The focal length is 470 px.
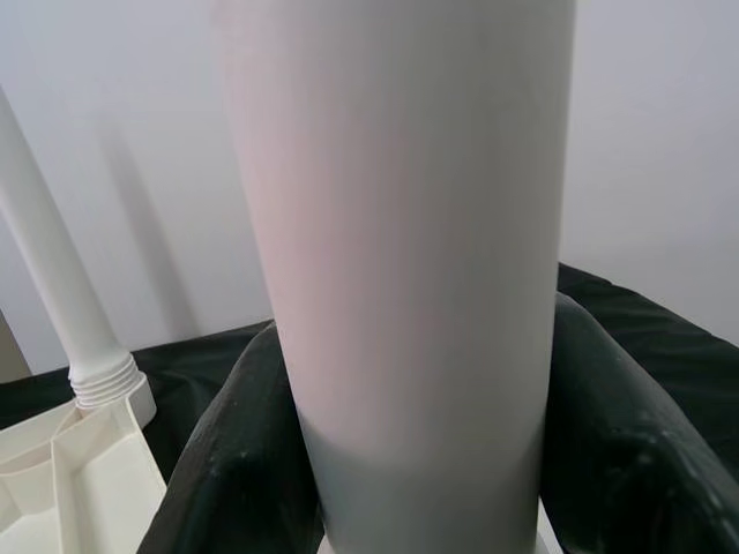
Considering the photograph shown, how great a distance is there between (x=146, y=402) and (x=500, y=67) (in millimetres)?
485

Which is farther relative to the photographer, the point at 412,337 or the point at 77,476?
the point at 77,476

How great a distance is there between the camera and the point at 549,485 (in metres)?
0.065

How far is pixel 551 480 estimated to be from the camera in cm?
6.4

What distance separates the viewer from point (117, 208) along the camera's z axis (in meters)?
0.537

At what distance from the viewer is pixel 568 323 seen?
0.070m

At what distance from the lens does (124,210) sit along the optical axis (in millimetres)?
537

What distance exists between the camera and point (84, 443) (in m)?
0.401

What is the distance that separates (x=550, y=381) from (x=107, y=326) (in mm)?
481

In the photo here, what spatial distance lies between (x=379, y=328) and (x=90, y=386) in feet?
1.526

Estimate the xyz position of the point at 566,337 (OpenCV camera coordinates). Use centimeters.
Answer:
(2.8, 1.0, 6.8)

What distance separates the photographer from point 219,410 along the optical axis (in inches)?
2.45

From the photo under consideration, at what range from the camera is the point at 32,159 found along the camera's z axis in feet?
1.272

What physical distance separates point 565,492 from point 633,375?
0.018 m

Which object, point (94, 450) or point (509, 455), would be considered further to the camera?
point (94, 450)

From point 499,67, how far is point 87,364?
1.587 feet

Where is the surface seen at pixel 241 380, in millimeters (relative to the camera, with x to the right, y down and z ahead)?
(-18, 16, 67)

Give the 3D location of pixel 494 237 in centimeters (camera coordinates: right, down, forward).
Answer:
(1.4, -0.4, 5.3)

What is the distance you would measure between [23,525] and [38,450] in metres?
0.061

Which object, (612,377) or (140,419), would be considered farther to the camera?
(140,419)

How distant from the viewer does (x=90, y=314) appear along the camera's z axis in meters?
0.433
